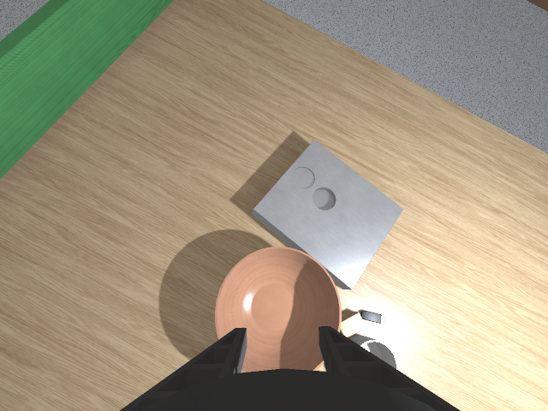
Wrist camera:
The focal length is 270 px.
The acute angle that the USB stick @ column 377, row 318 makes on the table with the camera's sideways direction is 13°.
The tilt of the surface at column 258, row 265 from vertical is 37°.
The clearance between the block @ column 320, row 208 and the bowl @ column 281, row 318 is 1.5 cm.
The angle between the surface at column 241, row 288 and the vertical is 46°.
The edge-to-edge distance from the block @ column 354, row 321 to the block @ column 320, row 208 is 4.1 cm.
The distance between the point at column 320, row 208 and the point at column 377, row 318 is 21.5 cm.
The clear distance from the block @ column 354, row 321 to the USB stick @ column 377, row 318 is 0.6 cm.
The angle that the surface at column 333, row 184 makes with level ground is 1°.
